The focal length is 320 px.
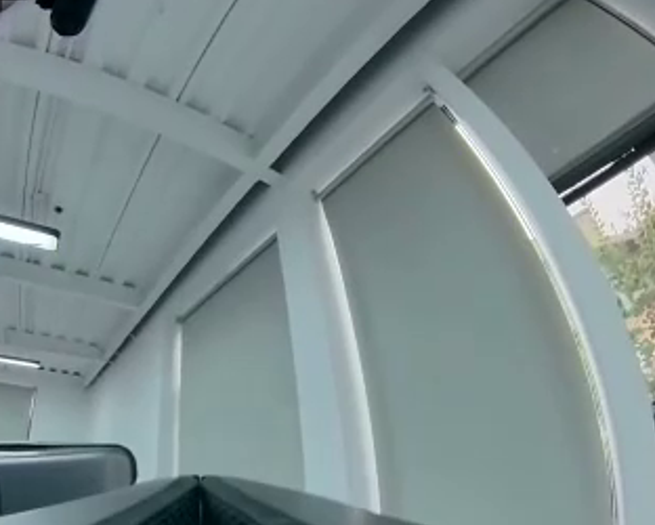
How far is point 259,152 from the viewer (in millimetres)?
1598

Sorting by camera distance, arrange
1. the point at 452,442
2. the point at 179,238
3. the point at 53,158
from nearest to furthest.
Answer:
the point at 452,442 → the point at 53,158 → the point at 179,238

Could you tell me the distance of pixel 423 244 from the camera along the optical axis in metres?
1.26

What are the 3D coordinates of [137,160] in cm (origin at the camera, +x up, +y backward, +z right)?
(62.1, -156.3, -102.2)

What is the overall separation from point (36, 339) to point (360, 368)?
359.3 cm

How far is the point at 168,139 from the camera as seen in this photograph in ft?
5.05

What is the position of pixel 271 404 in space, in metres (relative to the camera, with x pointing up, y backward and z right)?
(-0.688, -1.444, -0.242)

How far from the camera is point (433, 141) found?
53.44 inches

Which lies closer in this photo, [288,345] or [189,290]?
[288,345]

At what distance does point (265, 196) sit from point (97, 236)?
123.5cm

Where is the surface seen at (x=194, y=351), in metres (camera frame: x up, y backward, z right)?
(-0.646, -2.094, -0.941)

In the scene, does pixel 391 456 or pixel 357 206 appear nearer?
pixel 391 456

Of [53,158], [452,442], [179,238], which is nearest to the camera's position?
[452,442]

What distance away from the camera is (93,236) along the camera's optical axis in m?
1.83

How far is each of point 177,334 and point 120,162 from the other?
1.43 metres

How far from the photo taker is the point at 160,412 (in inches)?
74.93

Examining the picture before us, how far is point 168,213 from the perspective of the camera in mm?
1920

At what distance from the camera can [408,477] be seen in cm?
97.1

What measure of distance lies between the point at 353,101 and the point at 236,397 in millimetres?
1634

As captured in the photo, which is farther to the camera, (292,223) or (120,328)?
(120,328)

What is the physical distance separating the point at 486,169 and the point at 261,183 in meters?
1.23

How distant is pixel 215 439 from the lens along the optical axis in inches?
63.52

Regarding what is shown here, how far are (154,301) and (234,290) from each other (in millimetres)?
890
